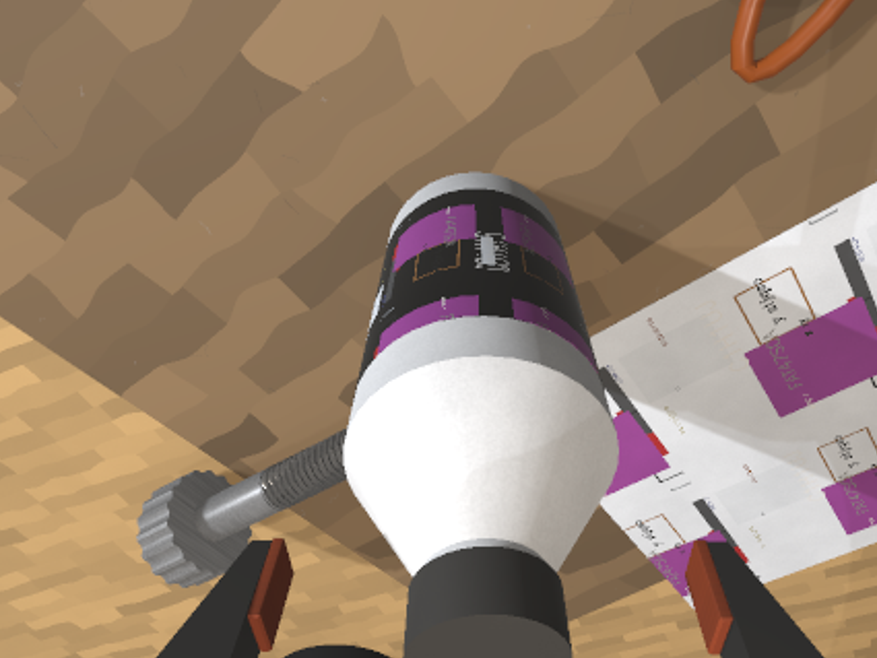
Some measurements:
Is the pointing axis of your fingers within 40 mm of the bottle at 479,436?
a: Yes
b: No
a
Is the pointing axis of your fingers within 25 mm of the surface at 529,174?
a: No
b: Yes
a
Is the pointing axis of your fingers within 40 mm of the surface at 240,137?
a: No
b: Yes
a
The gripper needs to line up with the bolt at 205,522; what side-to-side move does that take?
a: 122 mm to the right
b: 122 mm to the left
b
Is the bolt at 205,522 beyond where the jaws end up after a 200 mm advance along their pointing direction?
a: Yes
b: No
b
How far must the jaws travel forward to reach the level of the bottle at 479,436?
11 mm
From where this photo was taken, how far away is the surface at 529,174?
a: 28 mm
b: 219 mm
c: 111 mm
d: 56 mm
b
